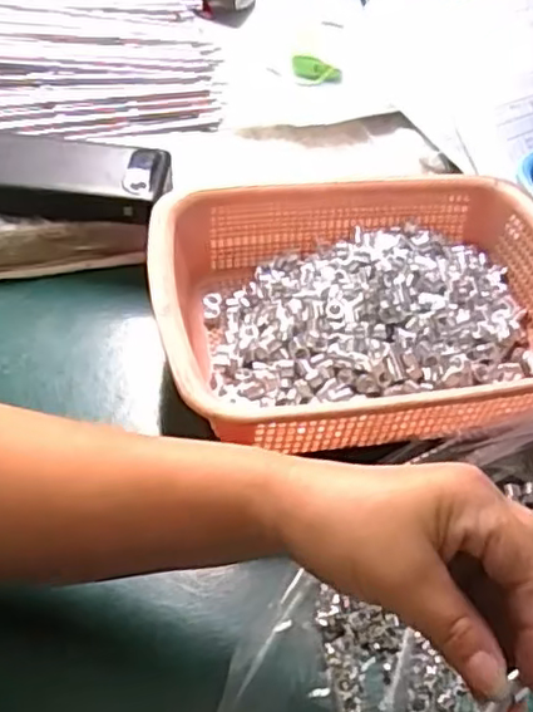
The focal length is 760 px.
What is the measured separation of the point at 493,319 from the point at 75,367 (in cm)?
29.8

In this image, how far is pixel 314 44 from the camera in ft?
2.79

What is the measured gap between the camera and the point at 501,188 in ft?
1.88

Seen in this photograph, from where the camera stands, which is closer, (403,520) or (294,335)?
(403,520)

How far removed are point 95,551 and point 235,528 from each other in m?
0.07

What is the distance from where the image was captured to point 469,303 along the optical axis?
548 mm

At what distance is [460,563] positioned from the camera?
328mm

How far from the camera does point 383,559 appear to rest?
29.4 cm

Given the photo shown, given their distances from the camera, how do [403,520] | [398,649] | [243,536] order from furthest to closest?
1. [398,649]
2. [243,536]
3. [403,520]

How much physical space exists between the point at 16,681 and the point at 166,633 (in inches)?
2.94

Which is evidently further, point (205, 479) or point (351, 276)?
point (351, 276)

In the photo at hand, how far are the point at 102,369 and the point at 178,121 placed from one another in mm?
246

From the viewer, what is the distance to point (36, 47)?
0.68 meters

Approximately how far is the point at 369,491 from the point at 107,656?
0.622ft

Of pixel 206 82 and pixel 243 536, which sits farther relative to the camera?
pixel 206 82

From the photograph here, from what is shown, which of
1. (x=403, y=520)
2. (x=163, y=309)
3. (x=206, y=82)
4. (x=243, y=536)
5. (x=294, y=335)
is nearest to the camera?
(x=403, y=520)

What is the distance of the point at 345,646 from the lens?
0.40 m

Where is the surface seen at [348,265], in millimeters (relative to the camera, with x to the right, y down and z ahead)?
(61, -65, 551)

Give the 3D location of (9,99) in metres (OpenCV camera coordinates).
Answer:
(-0.204, -0.207, 0.650)

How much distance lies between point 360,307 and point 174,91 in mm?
302

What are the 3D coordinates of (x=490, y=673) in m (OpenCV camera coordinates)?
(0.088, 0.124, 0.287)

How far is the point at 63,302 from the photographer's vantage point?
577mm

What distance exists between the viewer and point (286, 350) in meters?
0.52
